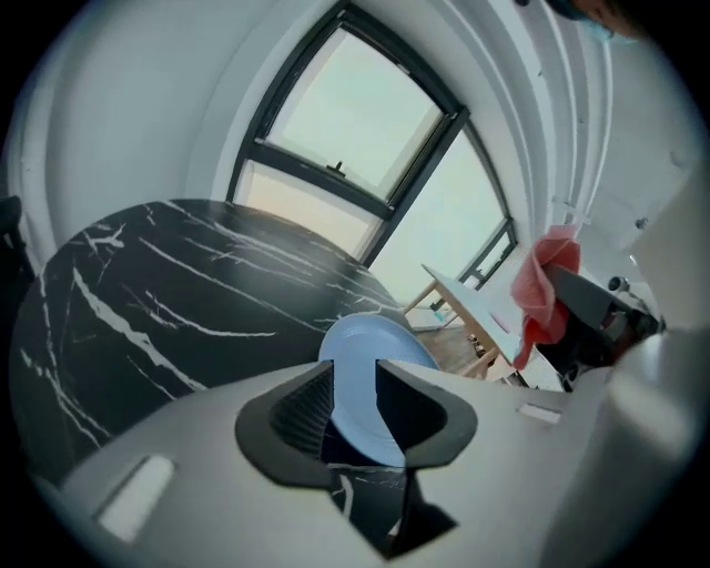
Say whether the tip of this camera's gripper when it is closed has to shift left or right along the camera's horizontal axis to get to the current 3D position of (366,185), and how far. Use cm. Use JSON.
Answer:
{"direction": "right", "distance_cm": 7.1}

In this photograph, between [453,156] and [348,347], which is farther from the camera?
[453,156]

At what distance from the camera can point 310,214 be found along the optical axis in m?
0.930

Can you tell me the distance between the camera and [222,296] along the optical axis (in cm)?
21.9

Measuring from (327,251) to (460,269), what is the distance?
6.737 ft

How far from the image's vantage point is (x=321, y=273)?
16.40 inches

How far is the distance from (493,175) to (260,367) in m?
2.020

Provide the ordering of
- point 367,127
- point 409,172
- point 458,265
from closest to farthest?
1. point 367,127
2. point 409,172
3. point 458,265

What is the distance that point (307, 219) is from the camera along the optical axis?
0.943m

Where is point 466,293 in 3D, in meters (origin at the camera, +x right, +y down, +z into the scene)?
(0.927, 0.103, 1.232)

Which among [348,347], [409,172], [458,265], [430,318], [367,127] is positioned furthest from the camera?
[430,318]

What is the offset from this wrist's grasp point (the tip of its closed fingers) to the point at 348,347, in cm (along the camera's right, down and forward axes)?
(-1.6, 5.6, 15.3)

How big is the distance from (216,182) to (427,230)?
138.9 cm

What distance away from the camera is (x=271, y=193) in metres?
0.771

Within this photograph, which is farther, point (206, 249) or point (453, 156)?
point (453, 156)

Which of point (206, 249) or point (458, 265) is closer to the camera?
point (206, 249)

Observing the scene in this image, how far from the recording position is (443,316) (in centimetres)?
232.0

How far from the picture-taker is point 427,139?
2.678 ft

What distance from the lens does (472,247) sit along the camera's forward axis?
175.9 cm

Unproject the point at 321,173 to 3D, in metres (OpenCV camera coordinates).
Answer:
(-0.165, -0.545, 0.761)

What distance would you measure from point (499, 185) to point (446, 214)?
786 millimetres

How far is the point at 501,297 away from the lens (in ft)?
7.834

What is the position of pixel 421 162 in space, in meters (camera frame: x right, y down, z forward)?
(0.417, -0.736, 0.877)

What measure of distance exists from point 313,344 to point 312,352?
1.4 cm

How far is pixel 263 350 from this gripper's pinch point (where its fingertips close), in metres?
0.159

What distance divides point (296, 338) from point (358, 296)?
215 millimetres

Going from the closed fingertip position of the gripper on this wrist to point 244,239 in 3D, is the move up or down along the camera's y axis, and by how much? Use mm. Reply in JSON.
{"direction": "up", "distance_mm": 154}
